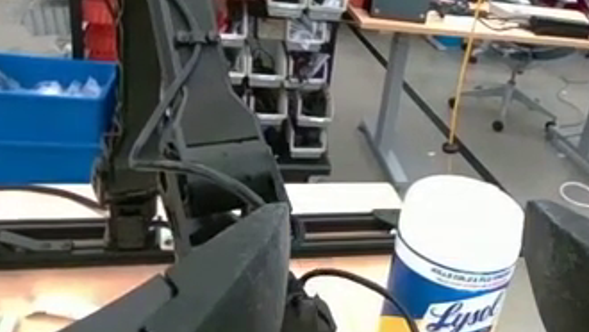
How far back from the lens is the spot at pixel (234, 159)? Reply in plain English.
The estimated depth of the spot at pixel (234, 159) from the camera is 0.40 meters.

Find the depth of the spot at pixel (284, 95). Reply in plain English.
Seen from the camera, the spot at pixel (284, 95) lies at a depth of 2.32 meters.

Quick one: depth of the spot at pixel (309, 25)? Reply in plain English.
The camera is separated from the spot at pixel (309, 25) by 2.20 meters.

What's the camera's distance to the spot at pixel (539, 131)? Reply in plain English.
Relative to the camera, the spot at pixel (539, 131) sits at a depth of 3.22 meters.

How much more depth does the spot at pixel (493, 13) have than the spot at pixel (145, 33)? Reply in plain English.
The front-to-back separation from the spot at pixel (145, 33) back to the spot at pixel (493, 13) is 1.89 meters.

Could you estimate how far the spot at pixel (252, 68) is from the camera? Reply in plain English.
The spot at pixel (252, 68) lies at roughly 2.31 meters from the camera.

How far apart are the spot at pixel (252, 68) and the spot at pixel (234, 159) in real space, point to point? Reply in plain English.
Taking depth into account, the spot at pixel (252, 68) and the spot at pixel (234, 159) are 1.96 meters apart.

